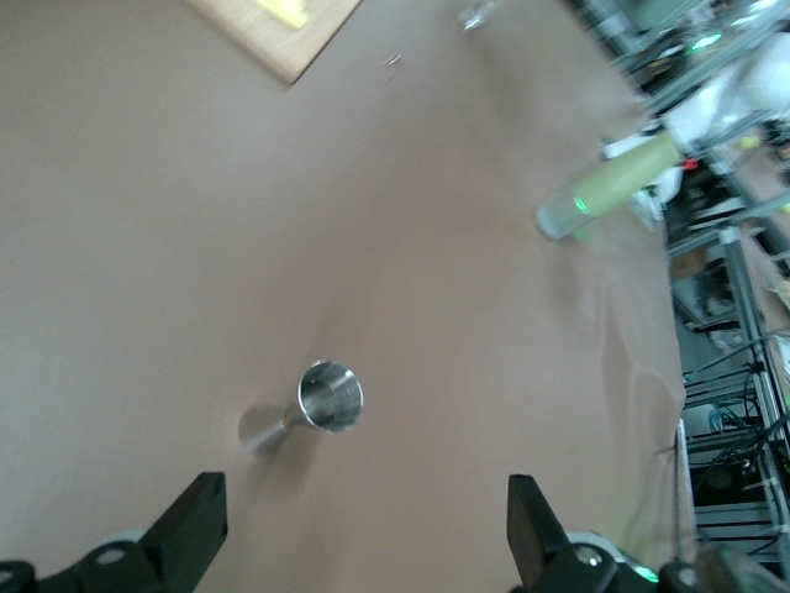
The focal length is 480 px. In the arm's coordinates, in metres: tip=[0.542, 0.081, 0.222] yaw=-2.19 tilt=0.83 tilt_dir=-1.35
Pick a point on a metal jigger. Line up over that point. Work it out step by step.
Metal jigger: at (327, 383)
Where the gripper would land: (189, 522)
Offset right in the picture ≈ 0.055 m
Offset up in the picture ≈ 0.086 m
Picture right, in the arm's axes = (cos(yaw), sin(yaw)) = (cos(-2.19), sin(-2.19)) = (-0.580, -0.814)
Picture up, in the arm's axes = (-sin(yaw), cos(yaw)) = (0.814, -0.580)
Move = offset right · picture right + offset up · picture up = 0.055 · (-0.580, -0.814) + 0.086 · (0.814, -0.580) = (0.038, -0.095) m
Target = tip + move = (0.542, 0.081) + (0.038, -0.095) = (0.580, -0.014) m
Distance to move = √(0.038² + (-0.095)²) = 0.102 m
Lined up before moving (within 0.02 m)? 0.102 ≥ 0.02, so no
